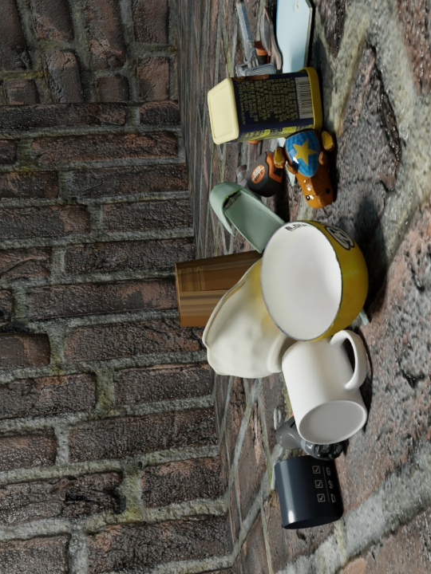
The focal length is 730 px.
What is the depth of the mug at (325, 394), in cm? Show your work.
Endpoints: (339, 331), (339, 442)
True size ≈ 11.7 cm
Apparent size = 442 - 331 = 111 px
Depth = focal length × true size / apparent size = 730 × 11.7 / 111 = 76.9 cm
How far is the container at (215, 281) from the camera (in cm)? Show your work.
Endpoints: (175, 264), (252, 264)
True size ≈ 12.2 cm
Apparent size = 252 - 175 = 77 px
Depth = focal length × true size / apparent size = 730 × 12.2 / 77 = 115.7 cm
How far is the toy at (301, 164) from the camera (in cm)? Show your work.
Endpoints: (311, 128), (311, 207)
True size ≈ 9.0 cm
Apparent size = 207 - 128 = 79 px
Depth = focal length × true size / apparent size = 730 × 9.0 / 79 = 83.2 cm
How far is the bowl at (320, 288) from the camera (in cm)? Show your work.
Endpoints: (310, 220), (310, 341)
True size ≈ 11.8 cm
Apparent size = 341 - 220 = 121 px
Depth = focal length × true size / apparent size = 730 × 11.8 / 121 = 71.2 cm
